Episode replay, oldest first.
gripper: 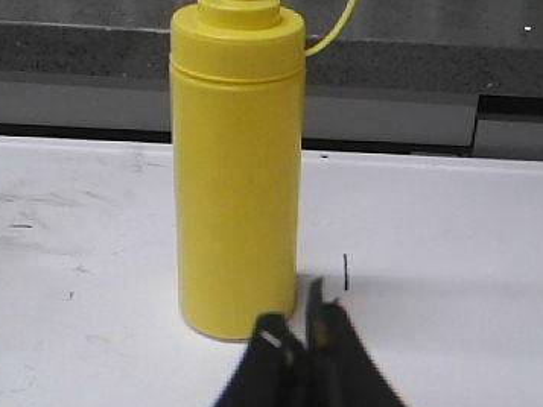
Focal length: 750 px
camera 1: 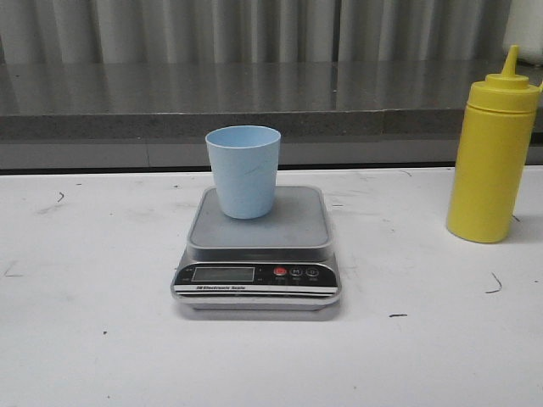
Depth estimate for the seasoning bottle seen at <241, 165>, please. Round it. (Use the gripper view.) 33 cm
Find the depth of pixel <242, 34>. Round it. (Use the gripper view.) 31 cm
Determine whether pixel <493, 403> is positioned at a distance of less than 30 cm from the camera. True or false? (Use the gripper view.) False
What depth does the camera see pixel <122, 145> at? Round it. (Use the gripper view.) 60 cm
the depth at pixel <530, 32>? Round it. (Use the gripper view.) 57 cm
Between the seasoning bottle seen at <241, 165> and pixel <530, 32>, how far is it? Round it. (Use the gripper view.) 34 cm
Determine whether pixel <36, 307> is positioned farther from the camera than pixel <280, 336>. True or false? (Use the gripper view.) True
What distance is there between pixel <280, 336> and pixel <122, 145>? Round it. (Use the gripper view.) 51 cm
